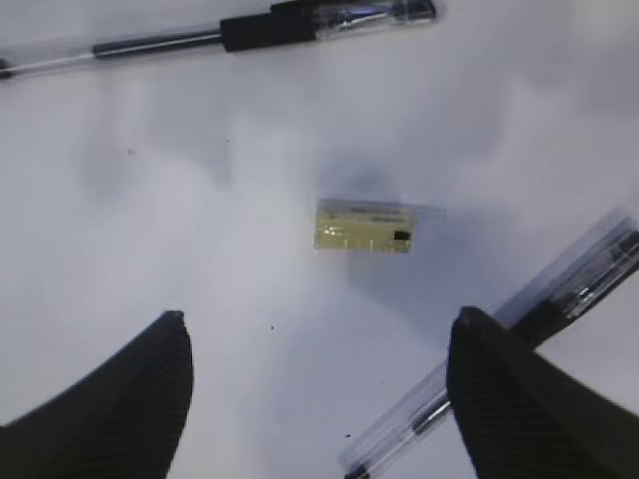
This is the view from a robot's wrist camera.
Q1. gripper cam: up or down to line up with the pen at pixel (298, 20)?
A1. Up.

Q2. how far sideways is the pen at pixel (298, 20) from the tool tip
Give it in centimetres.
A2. 0.4 centimetres to the left.

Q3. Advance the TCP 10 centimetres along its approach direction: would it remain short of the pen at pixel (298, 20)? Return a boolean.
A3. False

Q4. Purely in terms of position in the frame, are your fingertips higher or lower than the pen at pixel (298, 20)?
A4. Lower.

